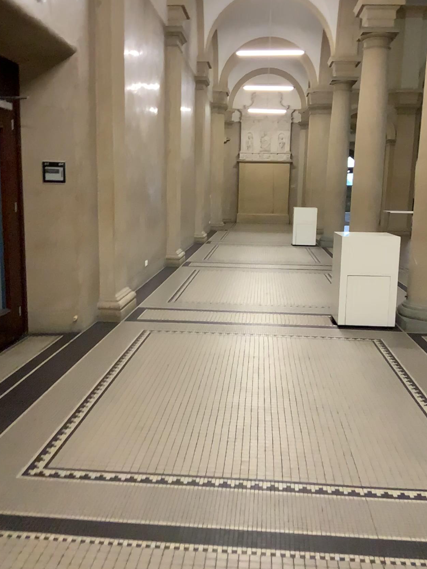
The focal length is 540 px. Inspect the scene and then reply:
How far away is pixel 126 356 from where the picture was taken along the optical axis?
474 centimetres

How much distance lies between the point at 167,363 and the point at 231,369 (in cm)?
54

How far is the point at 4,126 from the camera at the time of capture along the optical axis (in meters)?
4.79

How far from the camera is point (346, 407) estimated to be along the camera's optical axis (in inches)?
145

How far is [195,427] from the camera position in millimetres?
3369

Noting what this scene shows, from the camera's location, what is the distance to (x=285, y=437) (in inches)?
128

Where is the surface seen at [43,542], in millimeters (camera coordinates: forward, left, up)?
(2310, 714, -1080)

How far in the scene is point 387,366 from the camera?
4509mm

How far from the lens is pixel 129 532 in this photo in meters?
2.37

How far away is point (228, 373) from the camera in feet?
14.2

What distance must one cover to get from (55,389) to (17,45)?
9.21 feet

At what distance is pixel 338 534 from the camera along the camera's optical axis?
2351 mm

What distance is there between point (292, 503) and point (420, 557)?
1.94 feet

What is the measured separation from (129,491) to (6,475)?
65 cm

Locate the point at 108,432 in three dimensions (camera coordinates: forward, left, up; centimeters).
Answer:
(329, 63, -89)

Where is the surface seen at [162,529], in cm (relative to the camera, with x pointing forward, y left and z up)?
(238, 22, -106)

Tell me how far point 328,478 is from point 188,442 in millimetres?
831
